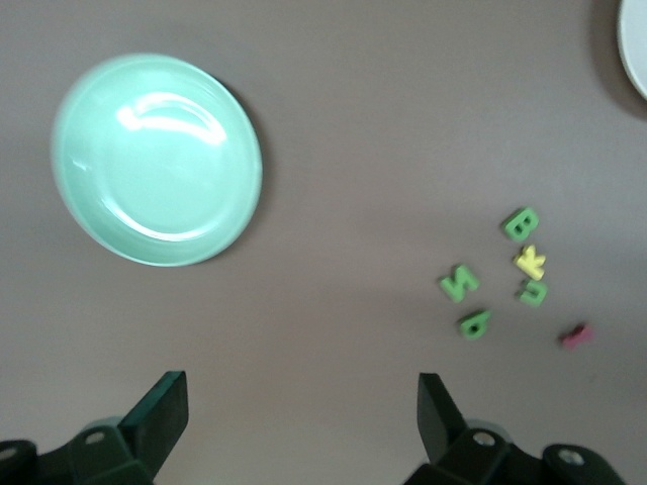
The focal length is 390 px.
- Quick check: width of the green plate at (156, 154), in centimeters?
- Width-wise, the green plate at (156, 154) comes in at 20.0 cm.
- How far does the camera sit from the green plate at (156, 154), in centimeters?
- The distance between the lens and the green plate at (156, 154) is 39.3 cm.
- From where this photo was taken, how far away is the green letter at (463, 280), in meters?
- In this image, the depth of the green letter at (463, 280) is roughly 0.417 m.
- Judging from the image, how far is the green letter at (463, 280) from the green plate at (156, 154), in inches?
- The green letter at (463, 280) and the green plate at (156, 154) are 13.5 in apart.
